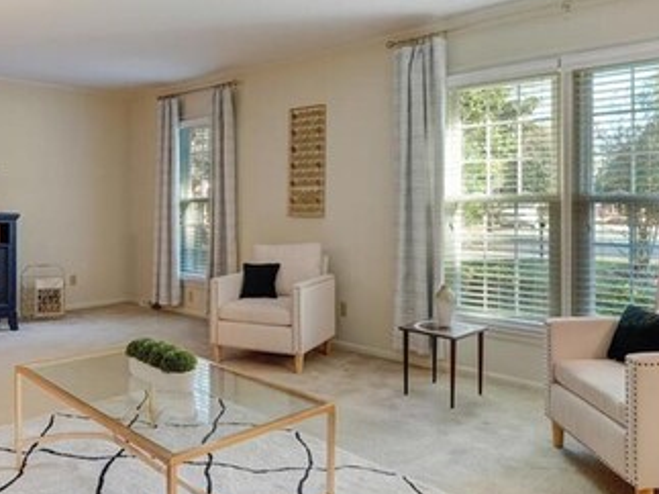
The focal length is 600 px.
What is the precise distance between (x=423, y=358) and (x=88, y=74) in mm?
3920

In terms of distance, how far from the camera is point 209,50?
460 cm

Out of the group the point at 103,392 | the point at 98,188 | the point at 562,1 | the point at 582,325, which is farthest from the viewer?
the point at 98,188

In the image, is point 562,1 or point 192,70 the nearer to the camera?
point 562,1

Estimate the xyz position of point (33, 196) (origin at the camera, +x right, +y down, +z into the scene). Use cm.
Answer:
(-294, -51, 583)

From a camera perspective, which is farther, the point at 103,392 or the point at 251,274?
the point at 251,274

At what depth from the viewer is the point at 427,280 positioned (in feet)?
13.3

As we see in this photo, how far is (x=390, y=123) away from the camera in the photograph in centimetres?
426

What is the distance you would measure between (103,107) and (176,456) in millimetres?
5451

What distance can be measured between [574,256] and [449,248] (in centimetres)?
80

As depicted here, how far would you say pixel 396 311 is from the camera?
419cm

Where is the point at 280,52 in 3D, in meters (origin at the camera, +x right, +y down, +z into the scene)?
(-0.40, -1.56, 4.70)

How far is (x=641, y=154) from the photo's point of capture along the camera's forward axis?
3.34 meters

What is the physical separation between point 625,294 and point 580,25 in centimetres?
154

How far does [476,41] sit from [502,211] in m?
1.11

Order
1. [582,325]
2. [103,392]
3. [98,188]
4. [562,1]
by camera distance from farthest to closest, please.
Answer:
[98,188], [562,1], [582,325], [103,392]

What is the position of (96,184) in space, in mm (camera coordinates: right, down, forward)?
(-2508, -680, 6336)

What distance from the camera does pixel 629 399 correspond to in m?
2.22

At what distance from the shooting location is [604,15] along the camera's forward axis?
3343 mm

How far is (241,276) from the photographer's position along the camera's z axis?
15.0 feet

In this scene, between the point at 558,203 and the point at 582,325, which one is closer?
the point at 582,325

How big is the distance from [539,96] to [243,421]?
2693mm

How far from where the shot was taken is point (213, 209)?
17.8ft
